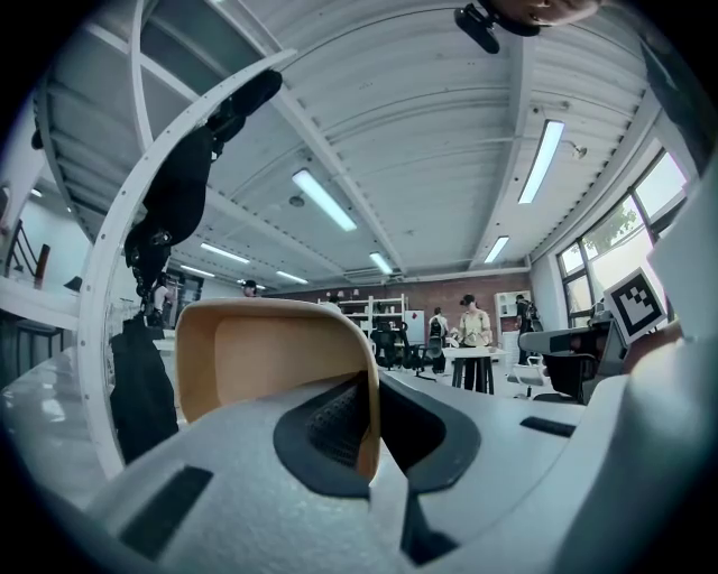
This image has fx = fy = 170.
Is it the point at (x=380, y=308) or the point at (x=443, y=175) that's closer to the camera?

Looks like the point at (x=443, y=175).

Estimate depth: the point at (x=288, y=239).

3.40m, roughly.

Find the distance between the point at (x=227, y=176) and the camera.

I'd estimate 1.72m.

